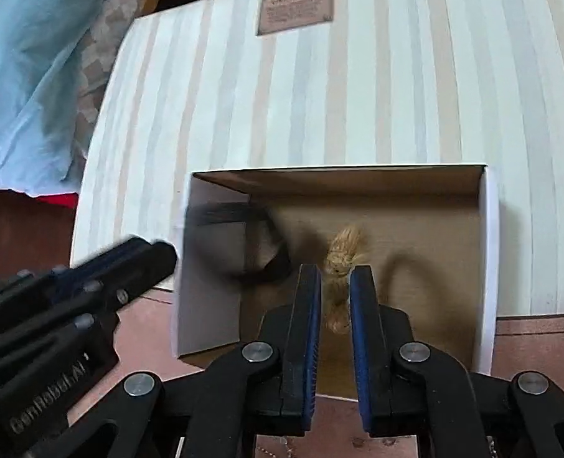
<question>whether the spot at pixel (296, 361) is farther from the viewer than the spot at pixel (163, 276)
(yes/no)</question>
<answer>no</answer>
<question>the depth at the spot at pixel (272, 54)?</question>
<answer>roughly 0.305 m</answer>
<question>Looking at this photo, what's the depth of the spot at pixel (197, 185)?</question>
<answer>roughly 0.240 m</answer>
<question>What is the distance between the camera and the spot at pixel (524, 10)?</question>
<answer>roughly 0.209 m</answer>
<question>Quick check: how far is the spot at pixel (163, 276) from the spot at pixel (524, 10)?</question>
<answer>roughly 0.299 m</answer>
